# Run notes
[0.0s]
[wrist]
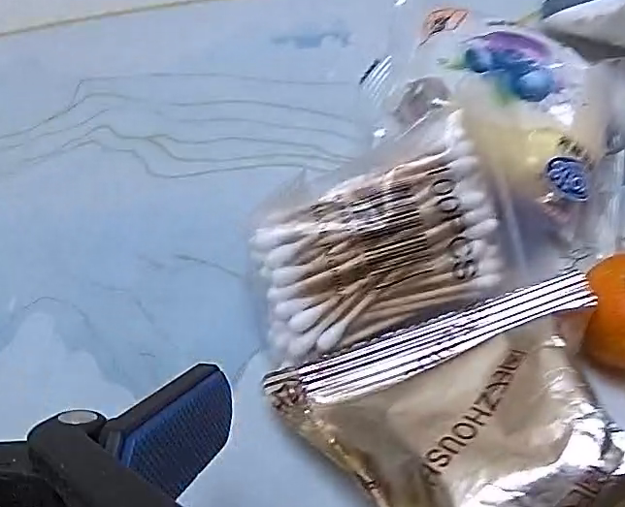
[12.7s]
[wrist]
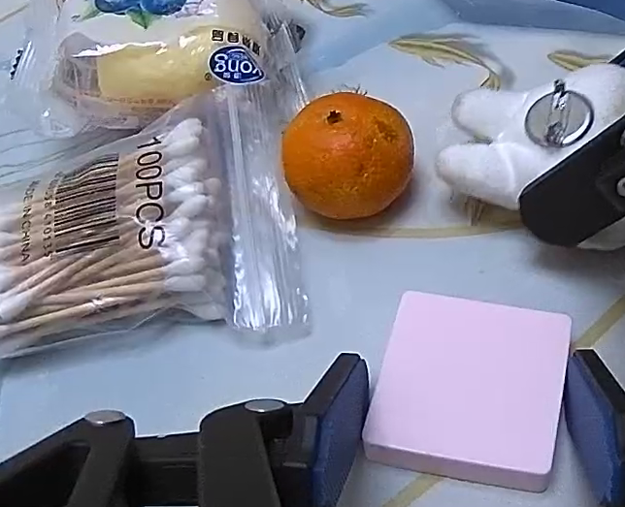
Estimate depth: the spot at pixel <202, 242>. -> about 0.187m
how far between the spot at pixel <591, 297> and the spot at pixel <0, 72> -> about 0.257m
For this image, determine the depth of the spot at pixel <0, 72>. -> about 0.294m
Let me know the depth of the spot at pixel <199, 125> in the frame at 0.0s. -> about 0.294m
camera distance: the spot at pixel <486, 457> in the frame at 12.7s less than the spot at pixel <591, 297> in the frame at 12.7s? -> yep
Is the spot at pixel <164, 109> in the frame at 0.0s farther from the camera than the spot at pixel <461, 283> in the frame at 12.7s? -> yep
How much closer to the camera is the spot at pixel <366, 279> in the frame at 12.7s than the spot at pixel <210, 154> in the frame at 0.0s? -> 0.087m
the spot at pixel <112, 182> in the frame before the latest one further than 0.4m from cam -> nope
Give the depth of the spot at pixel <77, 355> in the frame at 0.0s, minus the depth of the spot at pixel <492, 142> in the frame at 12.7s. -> 0.052m
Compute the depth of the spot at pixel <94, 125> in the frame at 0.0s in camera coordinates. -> about 0.299m
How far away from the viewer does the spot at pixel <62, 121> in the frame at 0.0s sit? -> about 0.302m
